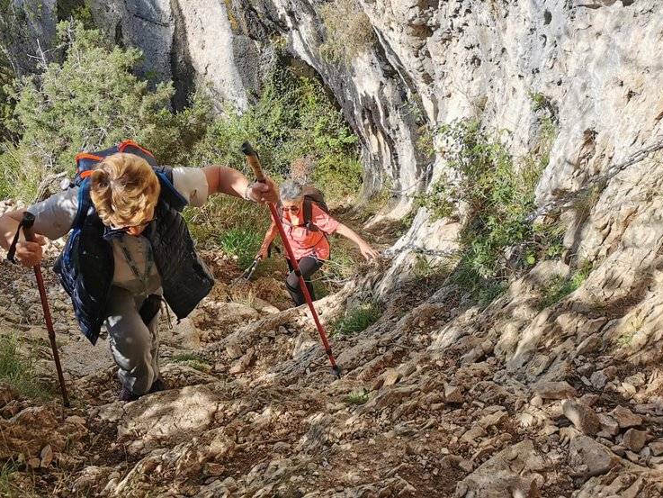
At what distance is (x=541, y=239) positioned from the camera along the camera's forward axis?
13.9ft

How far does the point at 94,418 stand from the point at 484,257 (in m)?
2.62

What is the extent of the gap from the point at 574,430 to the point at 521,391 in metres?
0.46

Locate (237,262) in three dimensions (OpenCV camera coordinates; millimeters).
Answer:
(-1277, 182, 8871)

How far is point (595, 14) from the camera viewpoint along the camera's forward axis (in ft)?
15.1

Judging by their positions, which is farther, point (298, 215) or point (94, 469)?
point (298, 215)

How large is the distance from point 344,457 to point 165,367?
2.23 metres

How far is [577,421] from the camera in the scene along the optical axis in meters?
2.62

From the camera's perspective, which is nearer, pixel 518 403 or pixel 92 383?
pixel 518 403

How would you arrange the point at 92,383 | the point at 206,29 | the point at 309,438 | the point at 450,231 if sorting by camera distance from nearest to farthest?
1. the point at 309,438
2. the point at 92,383
3. the point at 450,231
4. the point at 206,29

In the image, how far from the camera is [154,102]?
1049cm

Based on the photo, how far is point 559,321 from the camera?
344 cm

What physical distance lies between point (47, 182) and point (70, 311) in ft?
11.4

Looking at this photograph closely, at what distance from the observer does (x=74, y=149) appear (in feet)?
32.4

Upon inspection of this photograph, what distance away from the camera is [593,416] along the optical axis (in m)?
2.64

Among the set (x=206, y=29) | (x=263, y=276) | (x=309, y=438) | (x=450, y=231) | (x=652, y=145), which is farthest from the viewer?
(x=206, y=29)

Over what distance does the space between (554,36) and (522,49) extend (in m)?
0.45

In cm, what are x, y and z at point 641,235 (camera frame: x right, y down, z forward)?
(153, -7, 353)

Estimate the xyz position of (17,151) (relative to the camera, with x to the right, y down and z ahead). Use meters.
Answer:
(-5.26, -1.64, 10.62)

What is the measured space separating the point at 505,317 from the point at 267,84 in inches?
401

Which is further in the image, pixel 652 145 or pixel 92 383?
pixel 92 383

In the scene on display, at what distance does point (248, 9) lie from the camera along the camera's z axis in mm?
12270

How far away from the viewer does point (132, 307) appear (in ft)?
12.5
